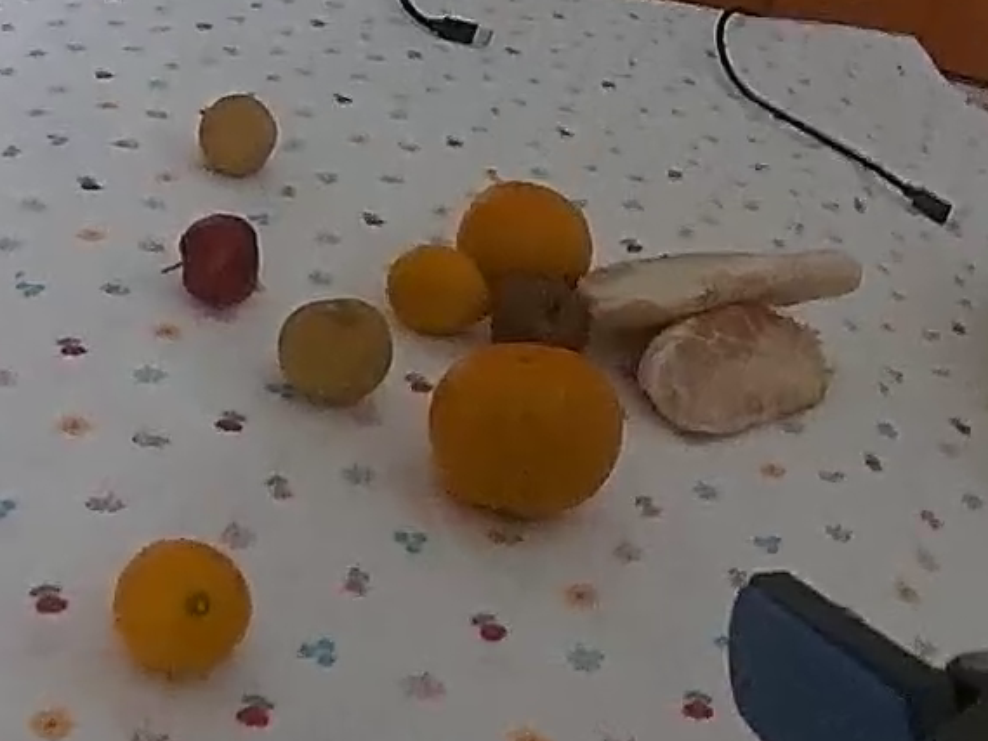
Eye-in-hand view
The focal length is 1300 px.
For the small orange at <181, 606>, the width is 24 mm.
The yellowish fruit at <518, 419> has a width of 42 mm.
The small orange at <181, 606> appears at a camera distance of 219 mm.
